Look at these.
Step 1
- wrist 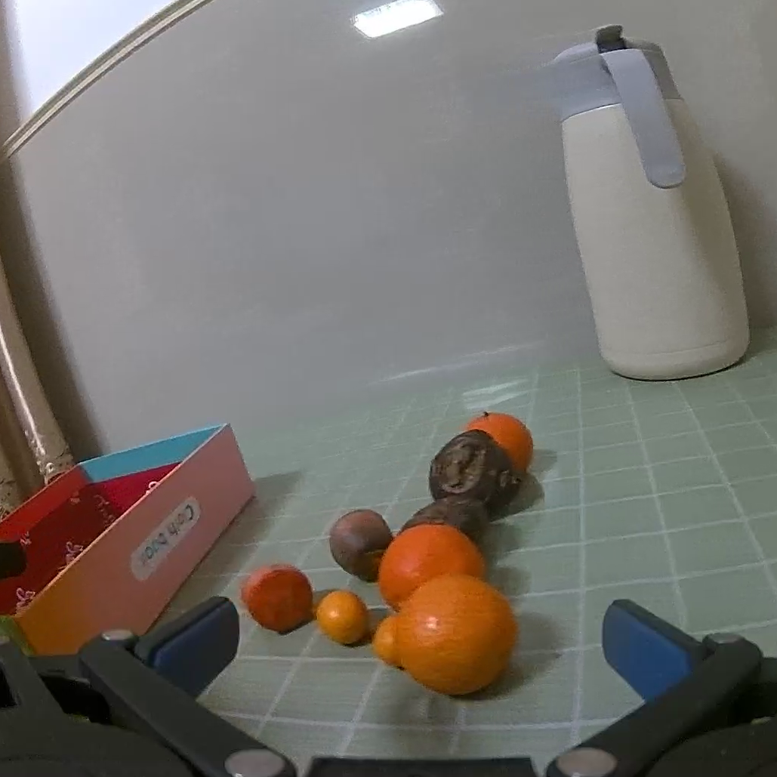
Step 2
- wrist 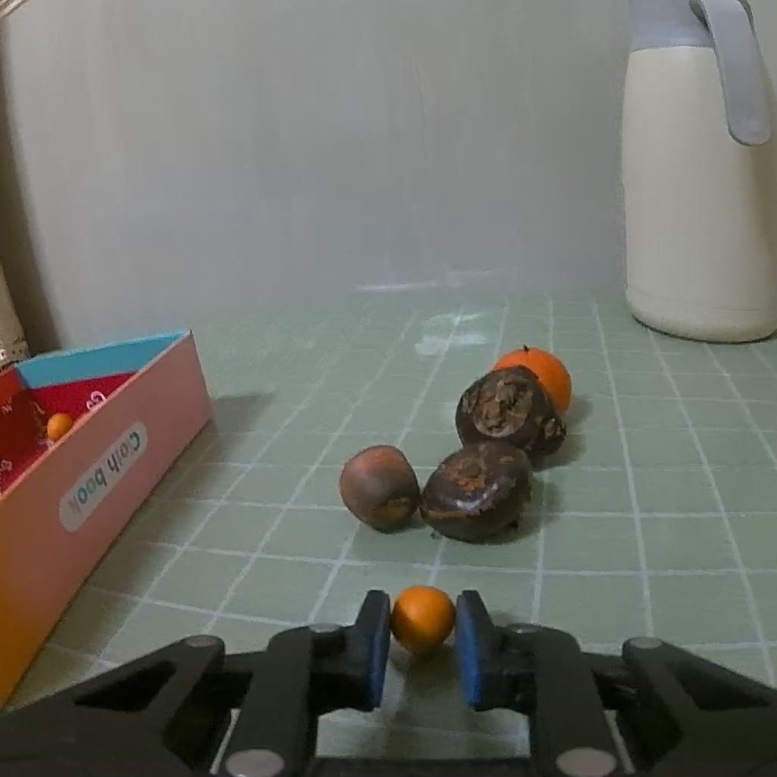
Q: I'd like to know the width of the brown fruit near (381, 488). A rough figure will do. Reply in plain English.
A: The true width of the brown fruit near (381, 488) is 29 mm.
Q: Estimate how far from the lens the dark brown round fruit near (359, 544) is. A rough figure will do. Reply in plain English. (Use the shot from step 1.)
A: Looking through the camera, the dark brown round fruit near (359, 544) is about 243 mm away.
